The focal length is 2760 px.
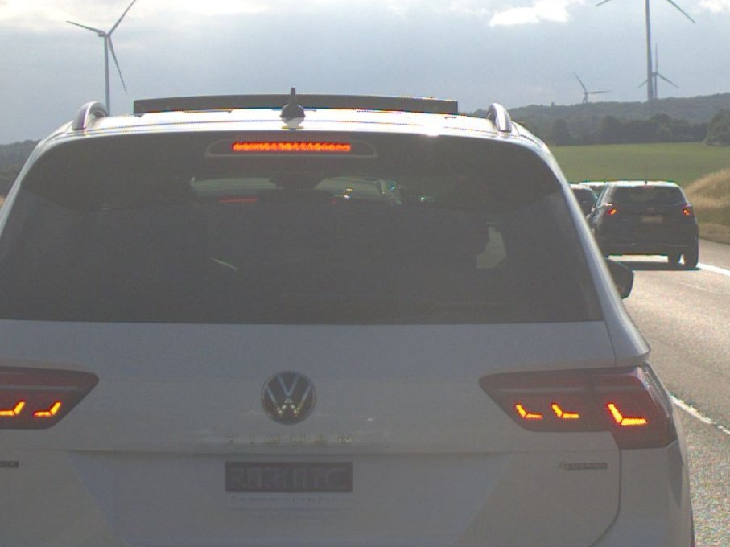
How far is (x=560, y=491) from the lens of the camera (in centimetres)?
563

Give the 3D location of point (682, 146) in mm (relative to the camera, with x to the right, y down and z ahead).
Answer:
(641, -254, 5572)

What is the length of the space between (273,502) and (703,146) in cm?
112

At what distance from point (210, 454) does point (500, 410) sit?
28.5 inches

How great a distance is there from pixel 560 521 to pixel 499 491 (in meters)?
0.14

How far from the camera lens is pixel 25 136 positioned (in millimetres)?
5544

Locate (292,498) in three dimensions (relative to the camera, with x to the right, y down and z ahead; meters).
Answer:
(-0.15, 0.46, 5.64)

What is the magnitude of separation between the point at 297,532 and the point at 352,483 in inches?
13.6

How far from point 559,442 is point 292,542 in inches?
23.1

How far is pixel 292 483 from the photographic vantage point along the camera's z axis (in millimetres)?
5794

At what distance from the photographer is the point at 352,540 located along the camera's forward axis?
562cm

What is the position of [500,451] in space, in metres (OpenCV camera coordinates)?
(0.27, 0.36, 5.61)

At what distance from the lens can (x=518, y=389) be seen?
5.60 meters

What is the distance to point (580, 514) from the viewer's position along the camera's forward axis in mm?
5591

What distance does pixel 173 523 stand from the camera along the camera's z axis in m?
5.58

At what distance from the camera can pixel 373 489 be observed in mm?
5680

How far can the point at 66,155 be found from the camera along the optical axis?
6.05 meters

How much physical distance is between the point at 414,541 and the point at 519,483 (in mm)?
248
